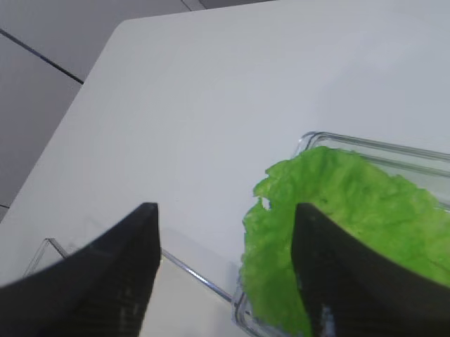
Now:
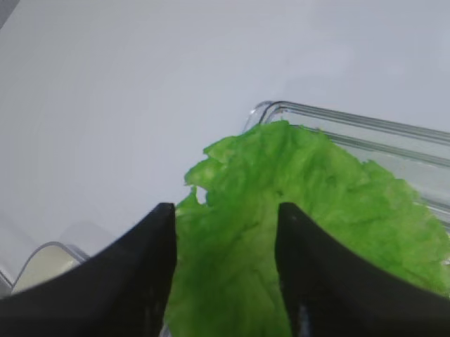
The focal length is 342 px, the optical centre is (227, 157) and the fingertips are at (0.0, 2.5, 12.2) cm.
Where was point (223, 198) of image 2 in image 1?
[277, 203]
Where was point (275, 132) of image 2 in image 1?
[316, 154]
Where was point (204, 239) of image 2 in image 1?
[267, 234]
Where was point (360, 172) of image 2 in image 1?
[390, 184]
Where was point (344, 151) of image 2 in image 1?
[375, 167]
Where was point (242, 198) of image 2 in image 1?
[292, 203]
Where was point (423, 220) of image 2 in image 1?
[442, 221]
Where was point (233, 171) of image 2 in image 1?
[283, 184]
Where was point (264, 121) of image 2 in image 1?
[310, 147]
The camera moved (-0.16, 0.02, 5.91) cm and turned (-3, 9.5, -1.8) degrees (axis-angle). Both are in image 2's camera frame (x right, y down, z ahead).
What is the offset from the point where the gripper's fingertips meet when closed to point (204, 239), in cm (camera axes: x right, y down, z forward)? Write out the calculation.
In image 1: (267, 234)
Lens distortion: small
Corrected for the turn = (267, 234) rotated by (3, -9.5, 1.8) degrees = (208, 215)
Parallax in y = 215 - 239 = -24 px
Pixels from centre = 215 - 157 = 58 px
Depth = (focal length · move down - pixels from centre · move ahead) / parallax = (342 · 0.02 - 58 · 5.91) / (-24) = (6.84 - 342.78) / (-24) = -335.94 / (-24) = 14.0 cm
Right of the camera = (x - centre x) · depth / focal length = (204 - 227) · 14.0 / 342 = -0.9 cm
Down from the camera = (y - centre y) · depth / focal length = (239 - 157) · 14.0 / 342 = 3.4 cm
From the fingertips = (right, down, depth) - fingertips = (-0.9, 3.4, 14.0) - (0.0, 2.5, 12.2) = (-0.9, 0.9, 1.8) cm
Between the fingers? maybe
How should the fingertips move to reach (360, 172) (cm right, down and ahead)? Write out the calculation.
In image 1: (390, 184)
Lens distortion: small
Corrected for the turn = (390, 184) rotated by (3, -9.5, 1.8) degrees = (324, 169)
Parallax in x = 324 - 360 = -36 px
Pixels from centre = 324 - 227 = 97 px
Depth = (focal length · move right - pixels from centre · move ahead) / parallax = (342 · (-0.16) - 97 · 5.91) / (-36) = (-54.72 - 573.27) / (-36) = -627.99 / (-36) = 17.4 cm
Right of the camera = (x - centre x) · depth / focal length = (360 - 227) · 17.4 / 342 = 6.8 cm
Down from the camera = (y - centre y) · depth / focal length = (172 - 157) · 17.4 / 342 = 0.8 cm
From the fingertips = (right, down, depth) - fingertips = (6.8, 0.8, 17.4) - (0.0, 2.5, 12.2) = (6.8, -1.7, 5.2) cm
Between the fingers? no
